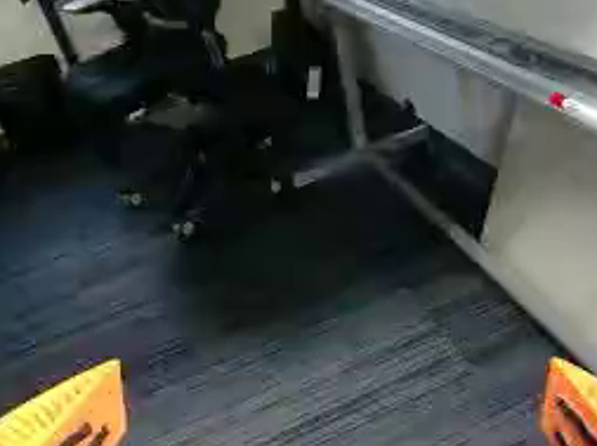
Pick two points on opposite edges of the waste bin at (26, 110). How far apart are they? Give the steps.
Actual size ≈ 41.7 cm
Edges: (13, 65), (39, 153)
Size in pixels = sqrt((39 - 13)^2 + (153 - 65)^2) = 92 px
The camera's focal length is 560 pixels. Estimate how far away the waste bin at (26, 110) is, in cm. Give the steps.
Depth = focal length * actual size / size in pixels = 560 * 41.7 / 92 = 253.8 cm
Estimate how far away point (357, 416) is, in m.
1.266
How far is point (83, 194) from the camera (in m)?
2.364
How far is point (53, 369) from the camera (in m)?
1.581
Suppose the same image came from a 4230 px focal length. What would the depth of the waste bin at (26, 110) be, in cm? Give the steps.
Depth = focal length * actual size / size in pixels = 4230 * 41.7 / 92 = 1917.3 cm
